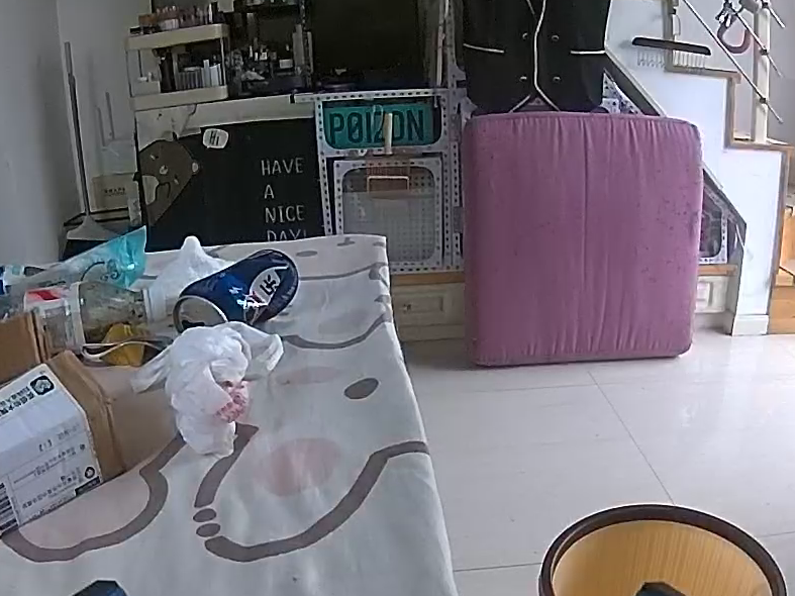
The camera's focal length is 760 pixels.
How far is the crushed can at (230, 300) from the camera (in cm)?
55.6
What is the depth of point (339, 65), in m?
2.41
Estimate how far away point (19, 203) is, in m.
2.27
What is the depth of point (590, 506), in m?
1.60
